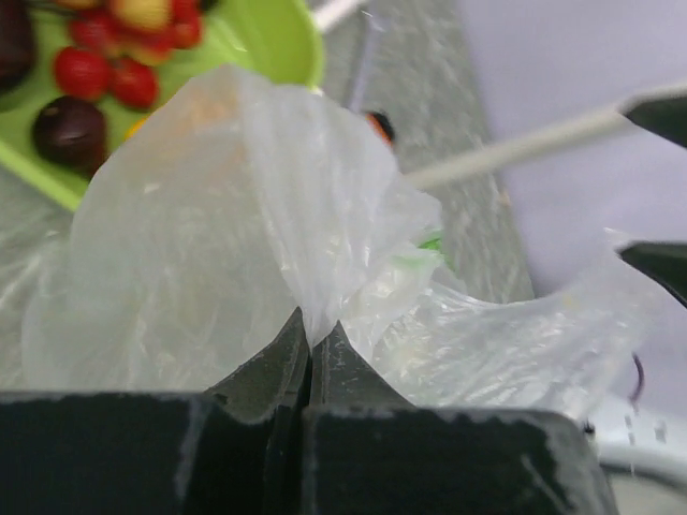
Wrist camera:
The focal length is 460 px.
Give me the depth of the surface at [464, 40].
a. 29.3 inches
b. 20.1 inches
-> a. 29.3 inches
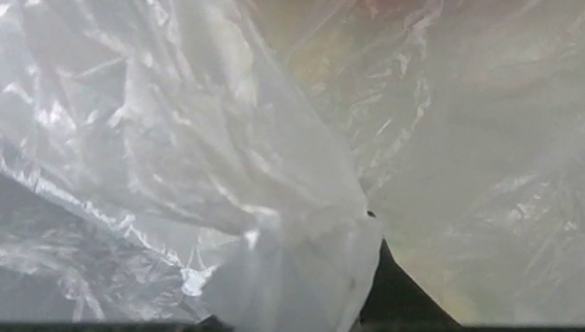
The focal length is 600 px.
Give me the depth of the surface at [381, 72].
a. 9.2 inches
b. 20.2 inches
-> a. 9.2 inches
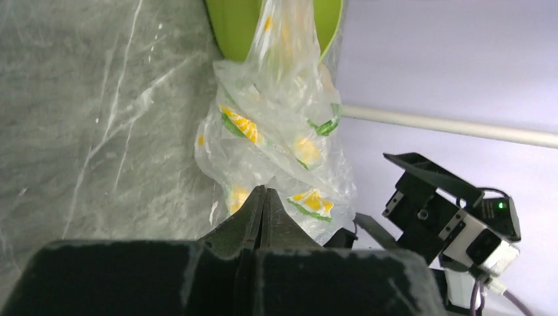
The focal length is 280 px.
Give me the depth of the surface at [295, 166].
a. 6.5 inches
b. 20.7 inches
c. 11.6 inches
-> c. 11.6 inches
